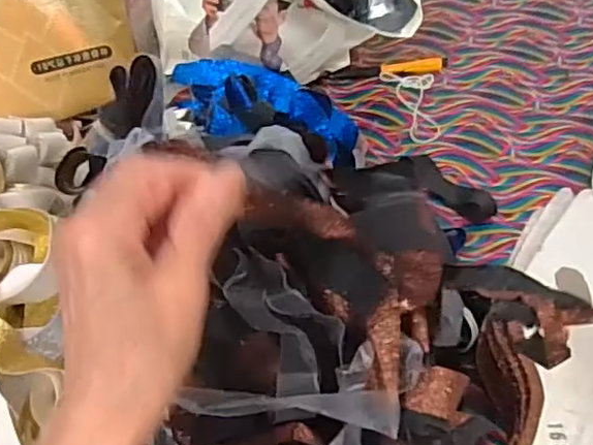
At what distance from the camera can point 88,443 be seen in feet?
0.824

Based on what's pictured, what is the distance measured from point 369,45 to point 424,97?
0.115 metres

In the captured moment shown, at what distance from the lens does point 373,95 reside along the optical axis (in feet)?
2.427

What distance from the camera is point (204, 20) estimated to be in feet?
2.283

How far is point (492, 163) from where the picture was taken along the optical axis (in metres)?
0.661

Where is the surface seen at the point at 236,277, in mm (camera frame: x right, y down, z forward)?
(-35, 32, 380)

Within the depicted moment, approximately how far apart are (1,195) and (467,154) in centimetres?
43.1

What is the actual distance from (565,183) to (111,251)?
491mm

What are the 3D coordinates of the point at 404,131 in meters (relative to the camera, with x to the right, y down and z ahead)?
(0.111, -0.091, 0.695)

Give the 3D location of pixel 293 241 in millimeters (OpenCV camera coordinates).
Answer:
(-2, 12, 389)

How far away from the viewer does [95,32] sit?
2.335 feet

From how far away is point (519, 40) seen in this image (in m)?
0.785

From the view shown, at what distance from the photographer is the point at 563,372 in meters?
0.409

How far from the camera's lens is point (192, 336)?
269 mm

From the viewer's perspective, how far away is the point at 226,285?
0.379 metres
